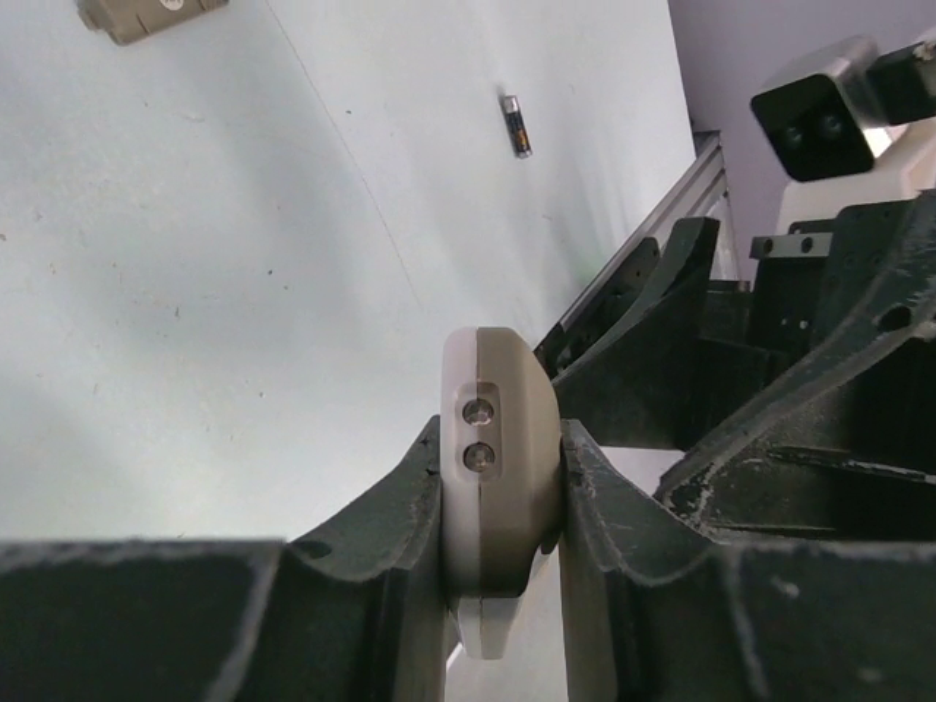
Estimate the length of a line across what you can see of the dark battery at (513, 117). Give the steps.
True size ≈ 4.3 cm
Endpoints: (507, 95), (524, 157)
Apparent size = √((524 - 507)² + (157 - 95)²) = 64 px
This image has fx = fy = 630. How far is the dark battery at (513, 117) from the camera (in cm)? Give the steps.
Depth = focal length × true size / apparent size = 630 × 4.3 / 64 = 42.3 cm
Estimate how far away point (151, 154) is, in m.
0.262
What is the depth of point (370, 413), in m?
0.369
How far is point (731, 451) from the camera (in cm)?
15.4
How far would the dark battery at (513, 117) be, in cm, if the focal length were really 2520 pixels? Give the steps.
Depth = focal length × true size / apparent size = 2520 × 4.3 / 64 = 169.3 cm
